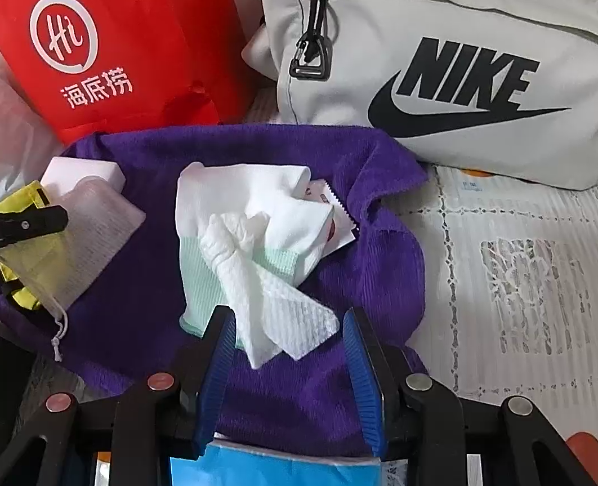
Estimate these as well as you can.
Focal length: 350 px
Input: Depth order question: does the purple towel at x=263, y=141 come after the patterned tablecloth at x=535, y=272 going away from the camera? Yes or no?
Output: Yes.
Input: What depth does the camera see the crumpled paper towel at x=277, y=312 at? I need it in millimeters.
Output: Approx. 176 mm.
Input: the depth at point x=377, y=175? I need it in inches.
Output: Approx. 8.1 in.
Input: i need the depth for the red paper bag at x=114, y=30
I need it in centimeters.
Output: Approx. 20.8 cm.
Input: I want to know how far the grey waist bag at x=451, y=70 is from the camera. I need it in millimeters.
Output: Approx. 185 mm.
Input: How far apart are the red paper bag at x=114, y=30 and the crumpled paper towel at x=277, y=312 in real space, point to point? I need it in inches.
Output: Approx. 9.7 in.
